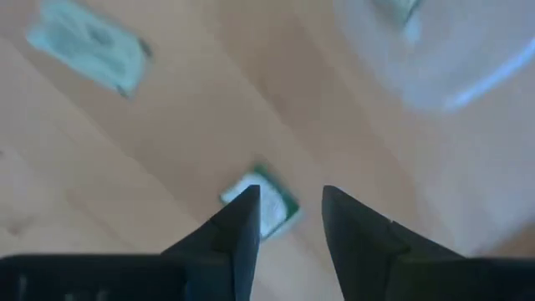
**Tell me the horizontal and vertical moves to align the end effector with the pale green packet at <86, 41>.**
0.114m left and 0.060m up

**How far to go forward till I'm level with the pale green packet at <86, 41>?**
0.071m

